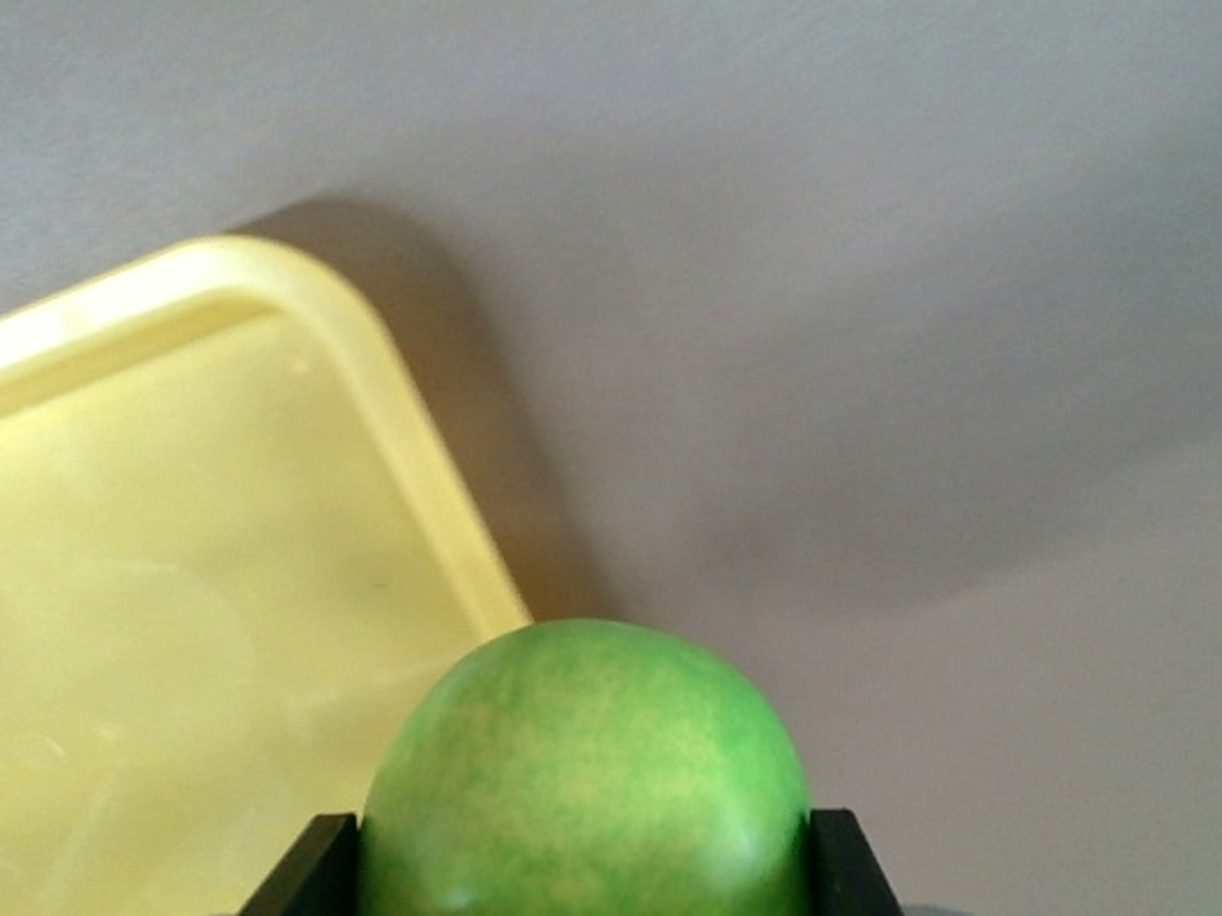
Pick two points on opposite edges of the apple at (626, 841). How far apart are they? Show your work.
Physical size ≈ 7.2 cm
Opposite edges: (362, 841), (806, 841)
Size in pixels = 806 − 362 = 444 px
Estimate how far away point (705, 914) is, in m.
0.130
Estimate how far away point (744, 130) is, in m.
0.218
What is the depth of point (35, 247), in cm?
23.3
